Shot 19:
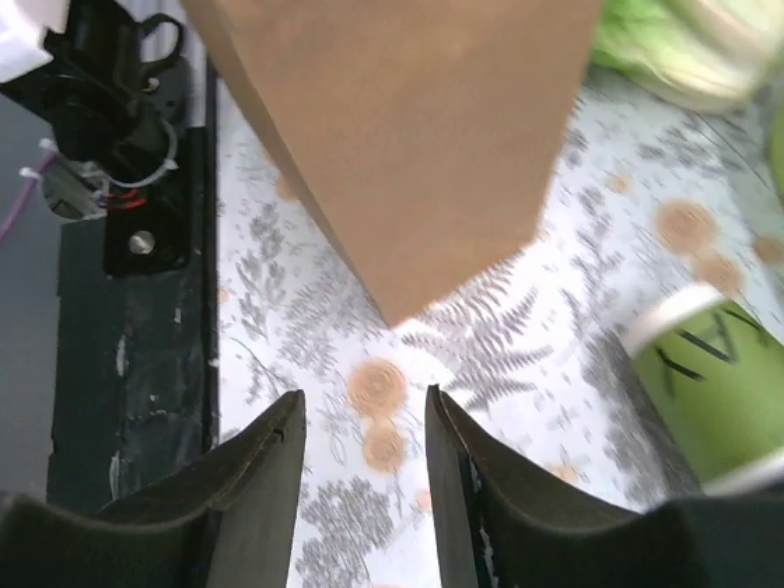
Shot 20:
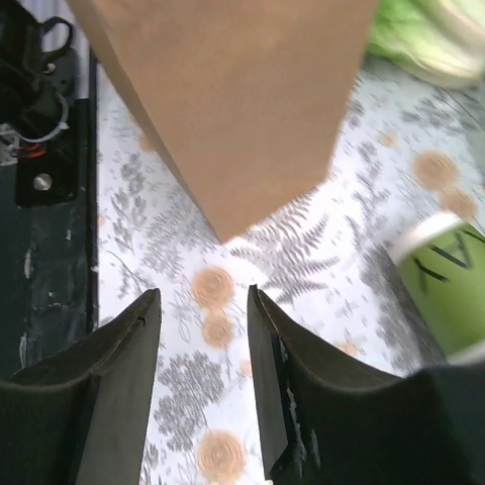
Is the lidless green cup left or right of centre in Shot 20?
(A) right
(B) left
A
